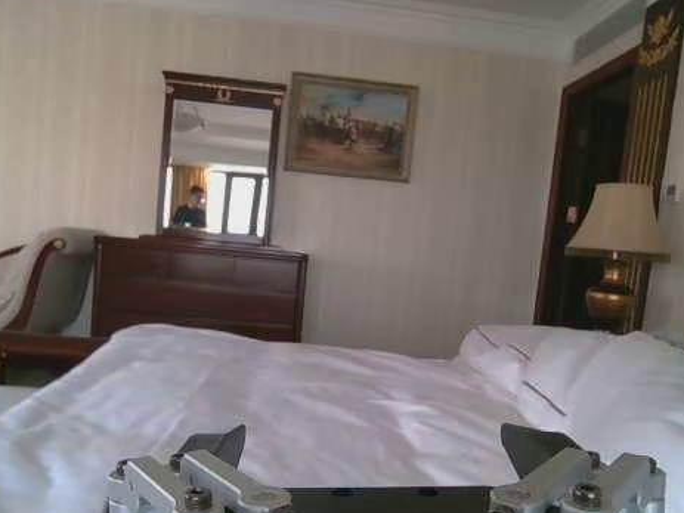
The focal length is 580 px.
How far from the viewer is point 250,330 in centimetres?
323.9

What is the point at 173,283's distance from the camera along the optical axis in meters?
3.191

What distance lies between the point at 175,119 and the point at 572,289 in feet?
8.795

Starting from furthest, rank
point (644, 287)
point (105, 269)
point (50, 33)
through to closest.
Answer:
point (50, 33), point (105, 269), point (644, 287)

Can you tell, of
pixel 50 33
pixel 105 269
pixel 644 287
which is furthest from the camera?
pixel 50 33

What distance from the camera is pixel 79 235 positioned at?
3020mm

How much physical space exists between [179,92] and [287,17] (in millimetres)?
814

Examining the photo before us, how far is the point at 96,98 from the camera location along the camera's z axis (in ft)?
11.820

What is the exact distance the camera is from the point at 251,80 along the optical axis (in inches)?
142.72

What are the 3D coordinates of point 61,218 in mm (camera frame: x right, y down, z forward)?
(-1720, -231, 3588)

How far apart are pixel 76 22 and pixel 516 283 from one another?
3181mm

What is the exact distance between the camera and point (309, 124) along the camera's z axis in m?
3.718

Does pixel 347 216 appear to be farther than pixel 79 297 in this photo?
Yes

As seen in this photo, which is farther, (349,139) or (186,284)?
(349,139)

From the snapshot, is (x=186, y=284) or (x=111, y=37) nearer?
(x=186, y=284)

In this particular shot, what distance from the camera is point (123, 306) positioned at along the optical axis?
3.163 metres

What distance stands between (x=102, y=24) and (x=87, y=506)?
3.620m

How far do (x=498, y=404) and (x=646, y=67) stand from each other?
236.2cm

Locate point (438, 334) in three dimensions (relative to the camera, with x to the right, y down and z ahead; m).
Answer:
(0.634, 0.521, 3.826)

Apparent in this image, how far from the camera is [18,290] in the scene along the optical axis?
9.447 ft

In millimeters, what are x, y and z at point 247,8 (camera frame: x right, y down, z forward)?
(-579, -1512, 3684)

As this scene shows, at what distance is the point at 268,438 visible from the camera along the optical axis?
88.4 cm

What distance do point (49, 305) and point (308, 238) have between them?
1.539m
